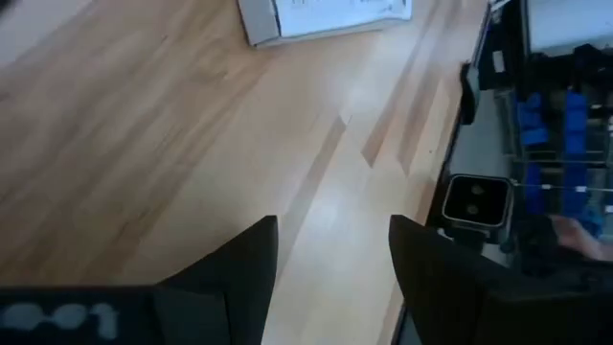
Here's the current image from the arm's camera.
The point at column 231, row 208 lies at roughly 10.7cm from the camera.
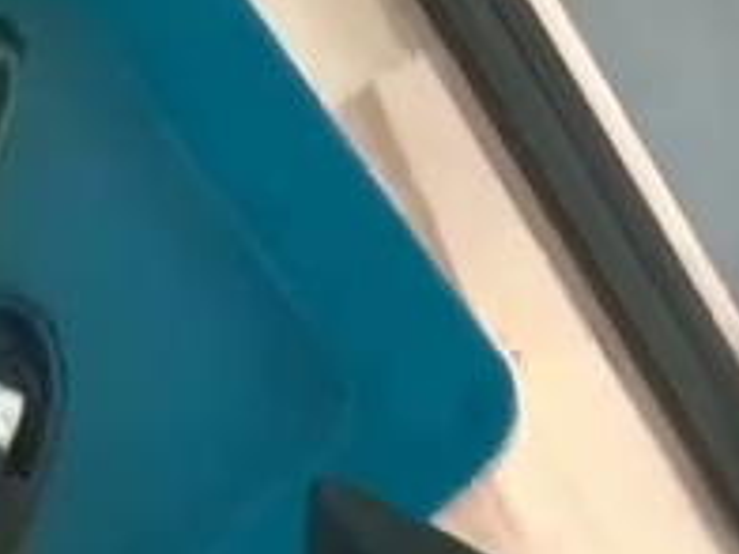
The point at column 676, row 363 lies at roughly 42.7cm from the camera.
